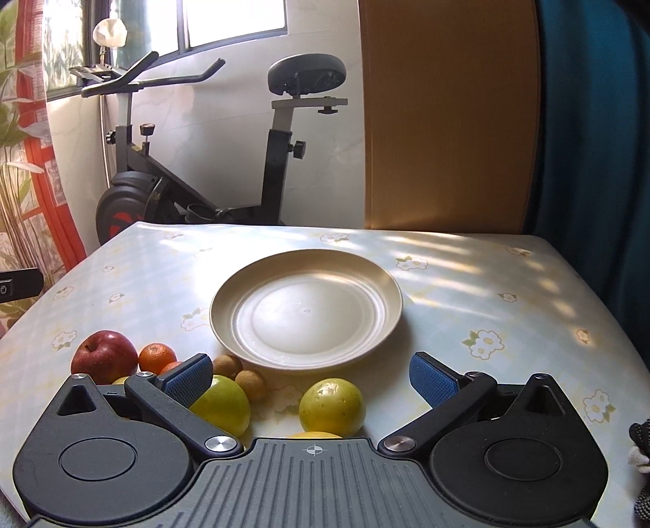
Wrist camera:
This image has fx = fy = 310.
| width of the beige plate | 19.2 centimetres |
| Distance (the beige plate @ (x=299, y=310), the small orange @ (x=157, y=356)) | 15.5 centimetres |
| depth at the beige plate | 32.7 centimetres |
